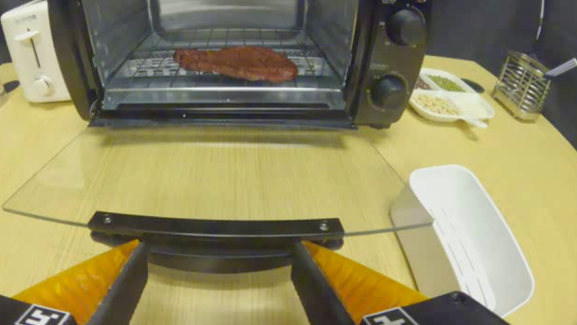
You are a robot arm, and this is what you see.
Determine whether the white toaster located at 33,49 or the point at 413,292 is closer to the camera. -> point at 413,292
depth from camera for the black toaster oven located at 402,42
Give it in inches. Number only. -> 9.0
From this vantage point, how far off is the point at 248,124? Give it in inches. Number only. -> 10.8
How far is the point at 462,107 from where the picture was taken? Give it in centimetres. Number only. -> 37.3
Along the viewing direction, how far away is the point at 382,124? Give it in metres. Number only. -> 0.314
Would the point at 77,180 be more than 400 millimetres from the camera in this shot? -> No
